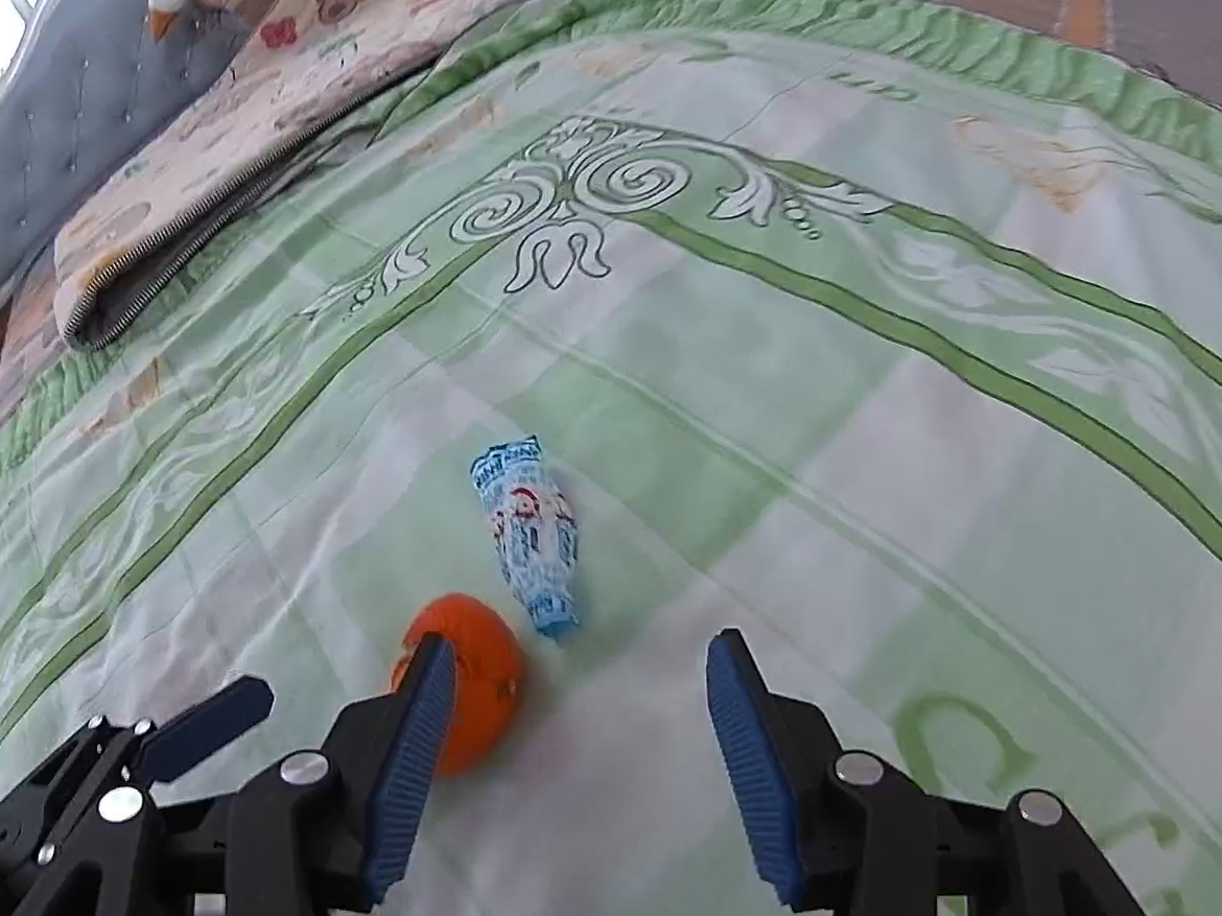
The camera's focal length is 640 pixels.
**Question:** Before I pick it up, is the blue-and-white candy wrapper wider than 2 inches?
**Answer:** no

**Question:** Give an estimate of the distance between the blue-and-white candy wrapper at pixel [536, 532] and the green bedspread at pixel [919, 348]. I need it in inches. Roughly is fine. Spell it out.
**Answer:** seven inches

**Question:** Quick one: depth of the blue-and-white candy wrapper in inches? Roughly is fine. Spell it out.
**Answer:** nine inches

